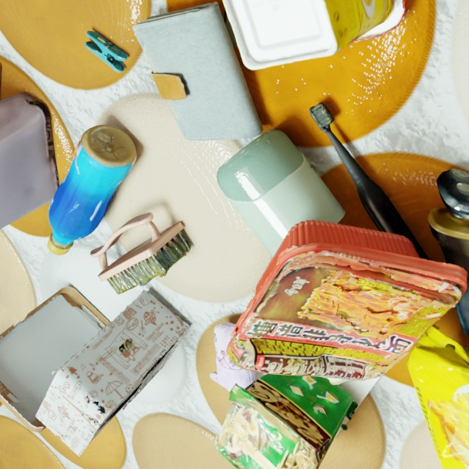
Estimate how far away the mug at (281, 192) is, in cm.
68.2
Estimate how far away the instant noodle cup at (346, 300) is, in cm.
61.7
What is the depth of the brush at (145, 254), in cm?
84.8
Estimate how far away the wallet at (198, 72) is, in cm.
68.1
